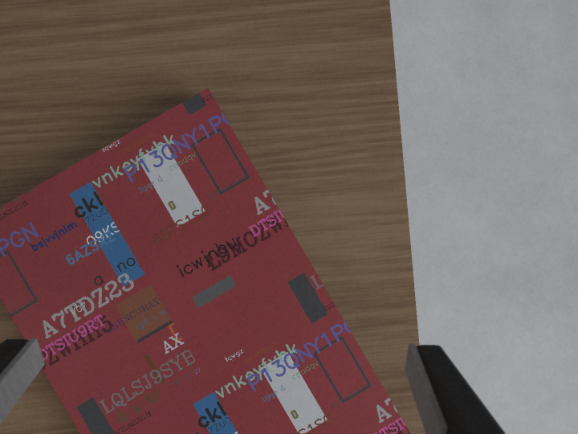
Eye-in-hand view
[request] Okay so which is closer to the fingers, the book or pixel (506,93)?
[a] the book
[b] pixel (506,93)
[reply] a
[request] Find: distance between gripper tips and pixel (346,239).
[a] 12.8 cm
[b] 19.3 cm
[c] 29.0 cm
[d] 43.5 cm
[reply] a
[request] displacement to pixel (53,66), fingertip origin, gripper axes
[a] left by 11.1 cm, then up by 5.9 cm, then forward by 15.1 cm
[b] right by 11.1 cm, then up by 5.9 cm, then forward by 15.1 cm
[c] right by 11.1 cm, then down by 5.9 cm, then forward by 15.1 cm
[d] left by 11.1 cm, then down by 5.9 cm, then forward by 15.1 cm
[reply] a
